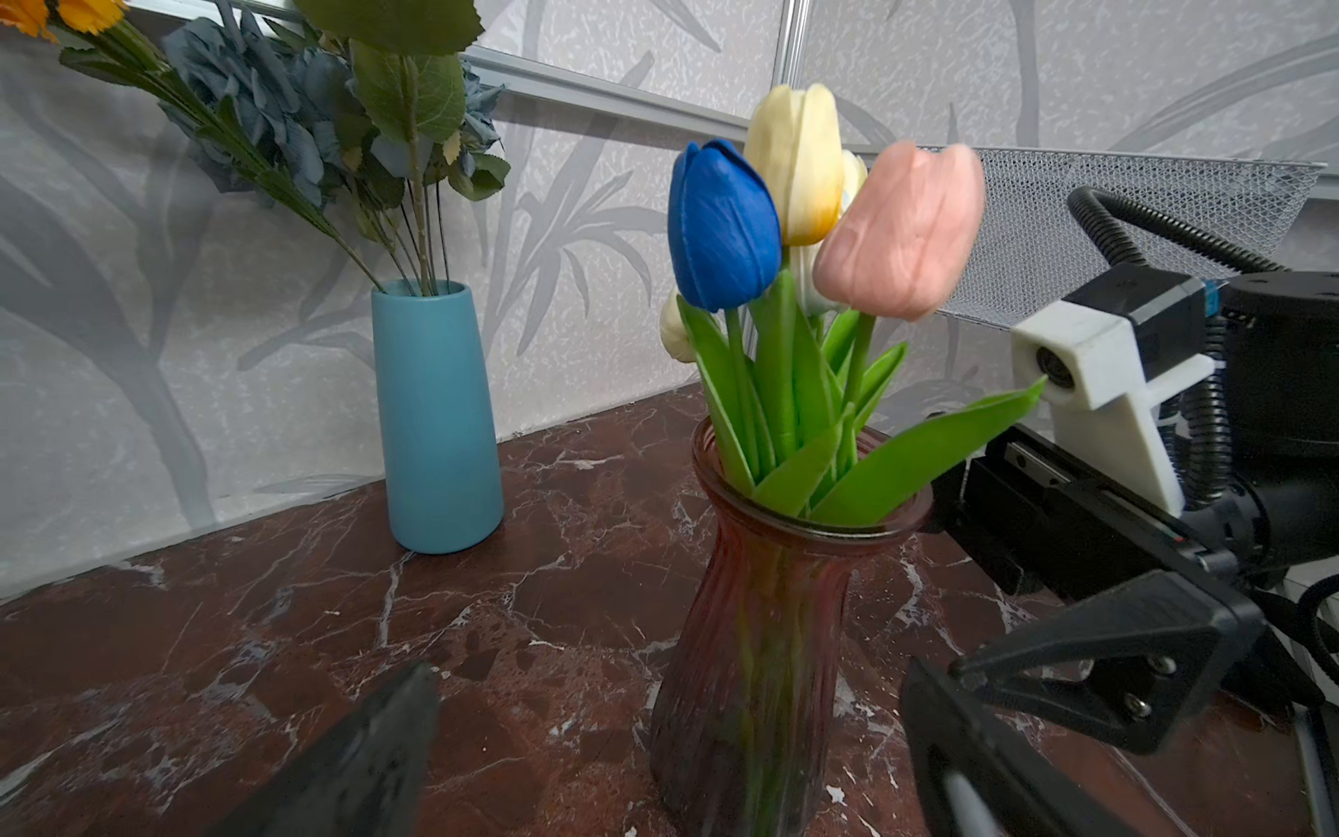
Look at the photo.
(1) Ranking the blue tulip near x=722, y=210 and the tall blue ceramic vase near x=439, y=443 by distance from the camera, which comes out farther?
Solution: the tall blue ceramic vase
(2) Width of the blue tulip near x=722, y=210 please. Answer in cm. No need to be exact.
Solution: ~3 cm
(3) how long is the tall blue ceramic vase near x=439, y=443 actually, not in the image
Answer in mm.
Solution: ~209 mm
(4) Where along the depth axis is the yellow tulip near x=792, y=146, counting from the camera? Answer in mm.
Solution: ~139 mm
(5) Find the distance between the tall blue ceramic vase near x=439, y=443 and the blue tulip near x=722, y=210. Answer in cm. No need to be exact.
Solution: ~33 cm
